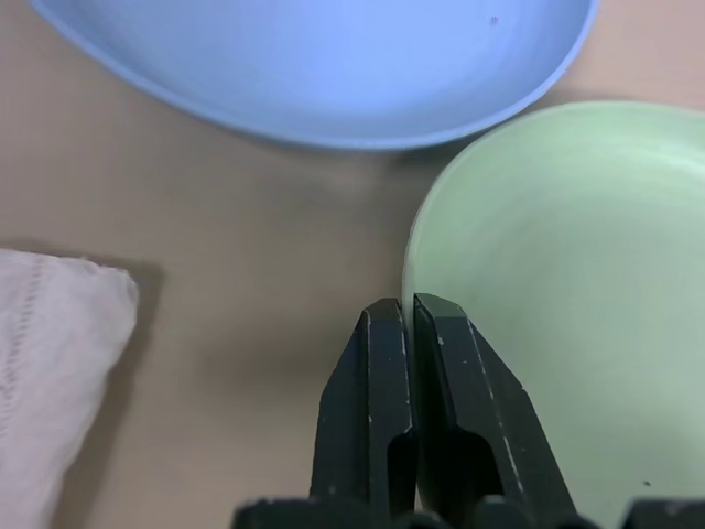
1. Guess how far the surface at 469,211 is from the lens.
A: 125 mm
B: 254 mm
A: 125 mm
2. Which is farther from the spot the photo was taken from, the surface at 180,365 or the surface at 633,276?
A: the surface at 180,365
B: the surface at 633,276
B: the surface at 633,276
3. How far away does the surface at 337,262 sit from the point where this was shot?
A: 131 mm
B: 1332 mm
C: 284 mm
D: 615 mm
A: 131 mm
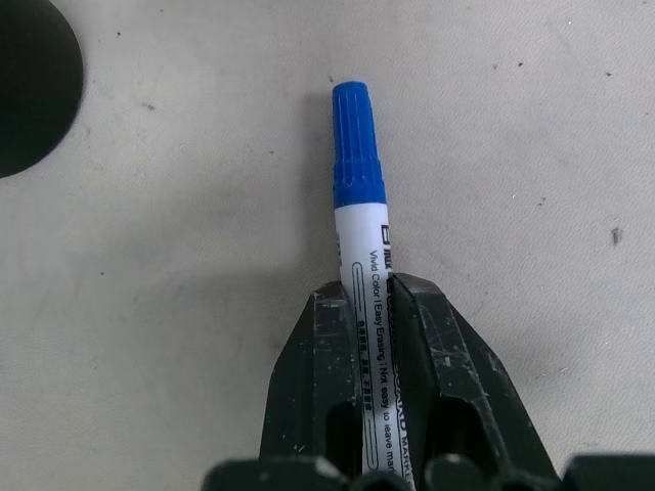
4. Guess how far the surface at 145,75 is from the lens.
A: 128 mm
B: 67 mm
A: 128 mm
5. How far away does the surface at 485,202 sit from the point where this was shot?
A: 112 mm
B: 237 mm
A: 112 mm
